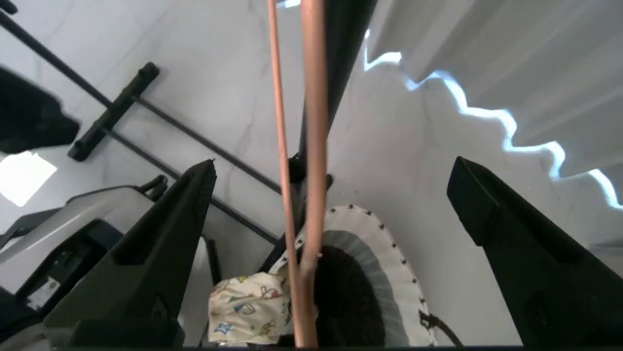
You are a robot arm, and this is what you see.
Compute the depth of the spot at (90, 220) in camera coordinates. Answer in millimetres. 735 millimetres
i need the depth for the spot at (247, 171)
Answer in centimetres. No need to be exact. 104 centimetres
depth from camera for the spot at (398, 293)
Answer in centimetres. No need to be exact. 66 centimetres
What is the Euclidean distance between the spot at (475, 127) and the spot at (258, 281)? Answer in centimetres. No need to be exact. 94 centimetres
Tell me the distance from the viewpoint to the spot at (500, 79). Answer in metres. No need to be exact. 0.91 metres
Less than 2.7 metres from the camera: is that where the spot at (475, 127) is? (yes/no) Yes
